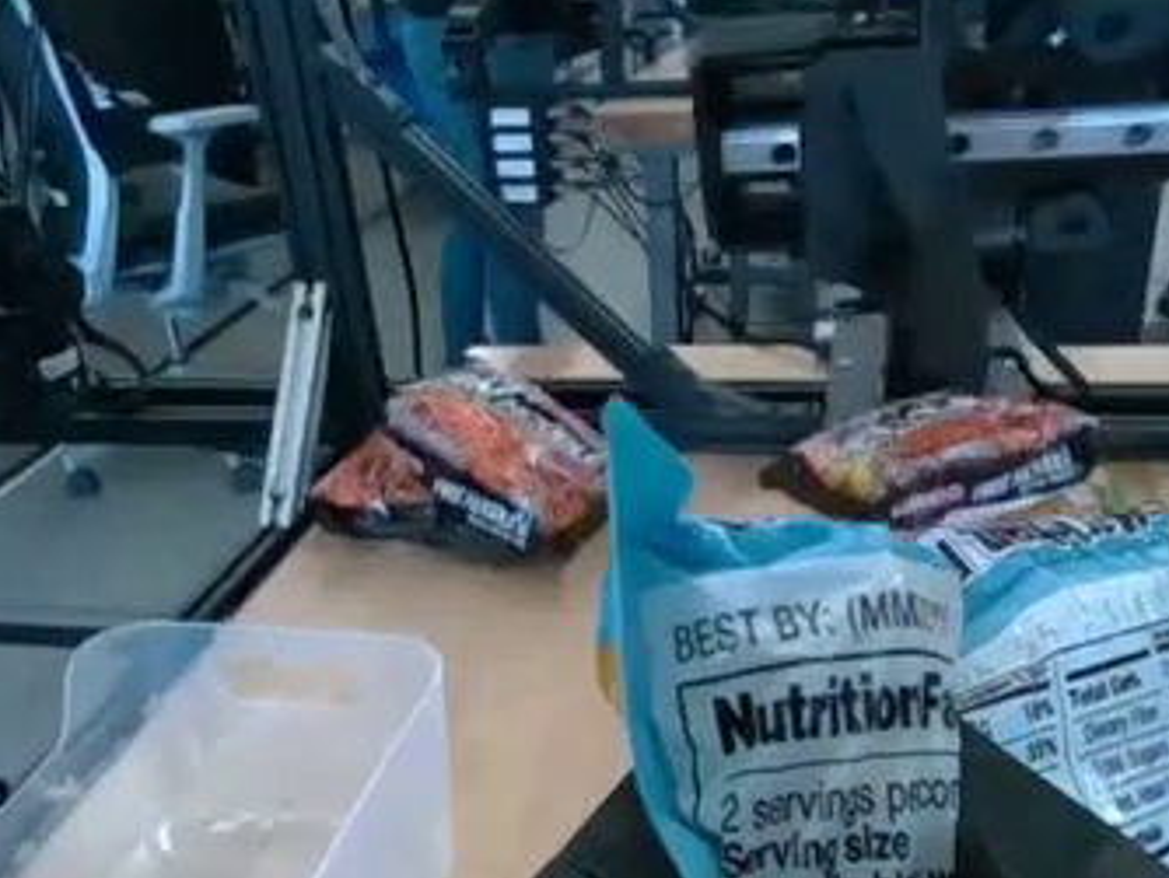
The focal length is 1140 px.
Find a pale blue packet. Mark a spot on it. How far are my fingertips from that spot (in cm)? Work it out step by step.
Where the fingertips would meet: pixel (774, 770), depth ≈ 10.9 cm
Pale blue packet: pixel (785, 617), depth ≈ 8.0 cm
Ahead = object depth − fingertip depth = 8.0 − 10.9 = -2.9 cm
Right of the fingertips ≈ -0.2 cm
Down from the fingertips ≈ -1.6 cm
Total distance = √(ahead² + right² + down²) = √((-2.9)² + (-0.2)² + (-1.6)²) = 3.3 cm
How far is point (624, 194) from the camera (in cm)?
205.7
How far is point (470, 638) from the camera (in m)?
0.54
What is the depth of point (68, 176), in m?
2.30
